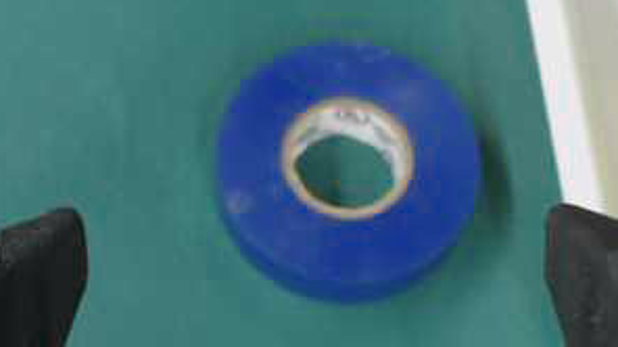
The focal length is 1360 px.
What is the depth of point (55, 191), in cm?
38.3
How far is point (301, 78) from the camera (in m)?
0.386
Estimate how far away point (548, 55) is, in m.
0.371
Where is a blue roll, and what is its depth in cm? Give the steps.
Location: (355, 90)
Edge pixels: (218, 172), (479, 172)
Size in the image = 479 − 218 = 261 px
Physical size ≈ 7.2 cm
Distance from the camera = focal length × physical size / size in the image = 1360 × 7.2 / 261 = 37.5 cm
